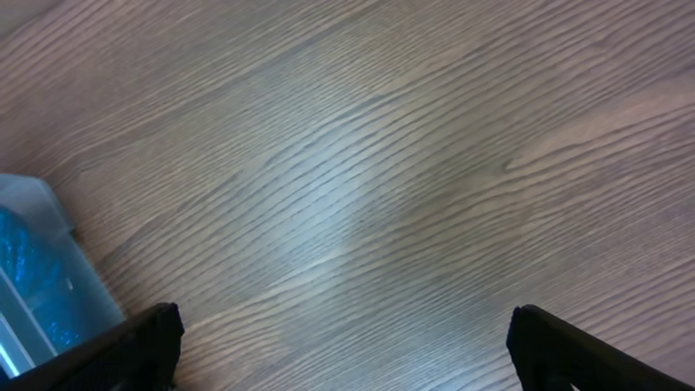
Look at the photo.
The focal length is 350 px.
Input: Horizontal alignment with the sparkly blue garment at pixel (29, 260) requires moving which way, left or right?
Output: left
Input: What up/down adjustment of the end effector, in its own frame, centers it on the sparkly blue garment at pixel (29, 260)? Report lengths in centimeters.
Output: 11.7 centimeters down
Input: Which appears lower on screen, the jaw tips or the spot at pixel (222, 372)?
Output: the spot at pixel (222, 372)
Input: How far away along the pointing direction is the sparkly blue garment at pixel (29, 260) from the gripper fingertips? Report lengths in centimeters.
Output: 19.2 centimeters
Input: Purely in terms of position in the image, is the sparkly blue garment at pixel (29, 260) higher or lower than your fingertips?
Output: higher
